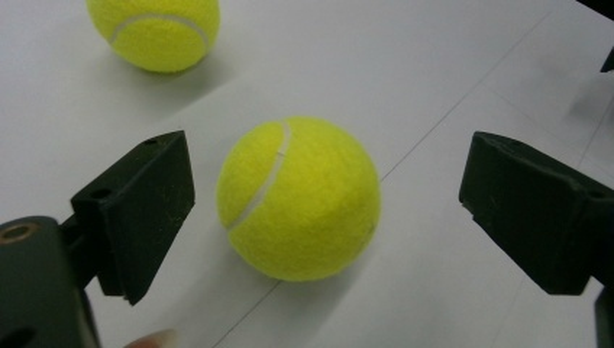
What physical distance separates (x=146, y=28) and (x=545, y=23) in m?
0.381

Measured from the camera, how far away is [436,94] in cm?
23.5

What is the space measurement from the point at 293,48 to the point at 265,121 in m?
0.072

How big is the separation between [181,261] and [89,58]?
0.142m

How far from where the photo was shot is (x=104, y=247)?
0.212ft

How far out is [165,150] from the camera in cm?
8.3

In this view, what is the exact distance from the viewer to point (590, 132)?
25.1 cm

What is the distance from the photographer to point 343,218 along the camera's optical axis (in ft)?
0.343

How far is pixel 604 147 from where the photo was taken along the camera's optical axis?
24.6 cm

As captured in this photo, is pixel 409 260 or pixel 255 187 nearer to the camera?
pixel 255 187

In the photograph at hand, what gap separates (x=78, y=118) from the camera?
6.63 inches

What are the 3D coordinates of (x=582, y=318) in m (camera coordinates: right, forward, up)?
(0.149, 0.169, -0.078)

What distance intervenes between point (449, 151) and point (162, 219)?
0.609 feet

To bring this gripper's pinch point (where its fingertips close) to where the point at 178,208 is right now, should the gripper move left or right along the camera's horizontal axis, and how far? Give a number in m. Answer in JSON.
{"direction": "left", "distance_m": 0.042}

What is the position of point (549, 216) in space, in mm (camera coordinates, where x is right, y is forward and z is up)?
(54, 69, -9)

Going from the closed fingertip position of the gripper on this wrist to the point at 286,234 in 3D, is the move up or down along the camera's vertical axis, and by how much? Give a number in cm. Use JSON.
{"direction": "down", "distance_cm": 2.4}

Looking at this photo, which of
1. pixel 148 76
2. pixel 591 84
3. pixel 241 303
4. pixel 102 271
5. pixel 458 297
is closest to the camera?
pixel 102 271

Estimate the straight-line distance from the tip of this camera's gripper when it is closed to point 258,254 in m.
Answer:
0.039

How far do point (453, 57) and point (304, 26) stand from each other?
12.8cm

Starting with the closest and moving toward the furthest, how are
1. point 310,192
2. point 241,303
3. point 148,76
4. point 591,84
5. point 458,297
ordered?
point 310,192 < point 241,303 < point 458,297 < point 148,76 < point 591,84

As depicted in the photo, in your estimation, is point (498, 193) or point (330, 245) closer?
point (498, 193)

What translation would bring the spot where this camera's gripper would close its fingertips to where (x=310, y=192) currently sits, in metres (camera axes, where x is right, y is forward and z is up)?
(-0.004, -0.007, -0.010)

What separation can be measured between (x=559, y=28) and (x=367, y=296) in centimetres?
36.4

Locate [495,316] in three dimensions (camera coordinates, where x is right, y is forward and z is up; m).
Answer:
(0.096, 0.158, -0.072)

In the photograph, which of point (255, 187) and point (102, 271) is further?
point (255, 187)

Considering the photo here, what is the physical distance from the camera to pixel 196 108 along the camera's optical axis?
0.187 meters

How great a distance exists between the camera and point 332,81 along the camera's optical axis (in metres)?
0.218
